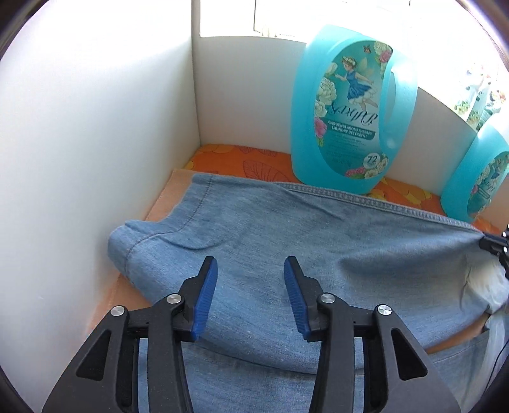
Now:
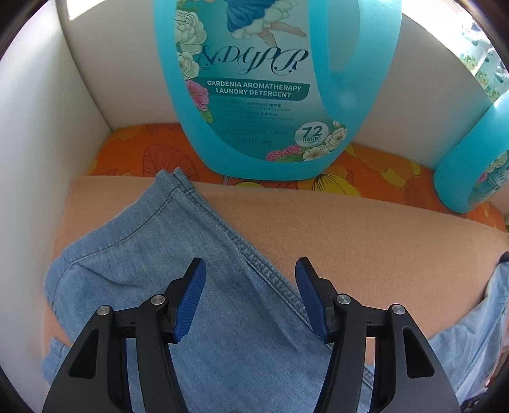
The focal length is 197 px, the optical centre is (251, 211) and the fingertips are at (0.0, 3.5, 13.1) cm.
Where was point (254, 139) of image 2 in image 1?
[342, 160]
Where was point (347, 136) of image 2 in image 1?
[387, 164]
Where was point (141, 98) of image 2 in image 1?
[243, 123]
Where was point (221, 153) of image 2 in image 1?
[318, 168]
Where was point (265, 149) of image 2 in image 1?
[346, 167]
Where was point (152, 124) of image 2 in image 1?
[243, 146]
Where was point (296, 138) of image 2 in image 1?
[363, 163]
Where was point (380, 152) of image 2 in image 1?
[402, 183]
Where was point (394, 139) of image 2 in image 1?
[412, 173]
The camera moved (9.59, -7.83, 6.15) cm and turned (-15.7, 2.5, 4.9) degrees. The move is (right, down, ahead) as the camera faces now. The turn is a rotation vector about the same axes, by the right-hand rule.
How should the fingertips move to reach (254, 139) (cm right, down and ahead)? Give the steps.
Same point in image 1: (342, 160)
Lens distortion: too large to triangulate
Depth ≈ 13.9 cm
Right of the camera ≈ 0.2 cm
Down from the camera ≈ -5.4 cm
Offset = (right, down, depth) - fingertips = (0.2, -5.4, 13.9) - (0.0, 3.5, 13.1) = (0.2, -8.9, 0.8) cm
Between the fingers? no
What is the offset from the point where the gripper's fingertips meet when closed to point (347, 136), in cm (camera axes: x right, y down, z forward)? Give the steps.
Same point in image 1: (387, 164)
Lens distortion: too large to triangulate
Depth ≈ 13.9 cm
Right of the camera ≈ 7.9 cm
Down from the camera ≈ -6.2 cm
Offset = (right, down, depth) - fingertips = (7.9, -6.2, 13.9) - (0.0, 3.5, 13.1) = (7.9, -9.7, 0.8) cm
Between the fingers? no
